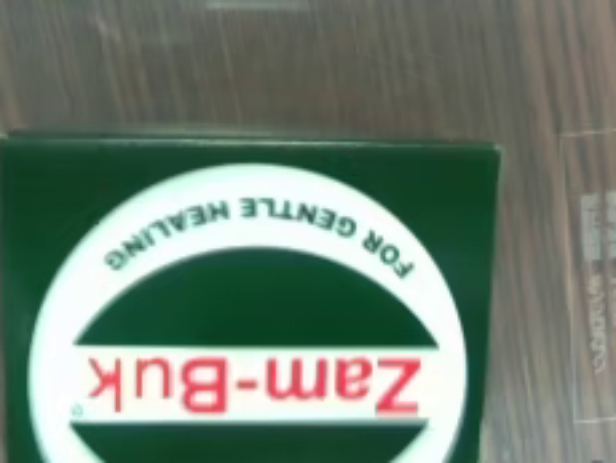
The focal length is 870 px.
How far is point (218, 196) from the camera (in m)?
0.109
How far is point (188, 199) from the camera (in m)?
0.109
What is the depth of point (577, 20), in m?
0.138
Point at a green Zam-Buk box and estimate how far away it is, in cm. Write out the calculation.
Pixel: (250, 274)
Endpoints: (6, 363), (483, 363)
Apparent size = 483 - 6 = 477 px
True size ~ 6.1 cm
Distance = focal length * true size / apparent size = 870 * 6.1 / 477 = 11.1 cm
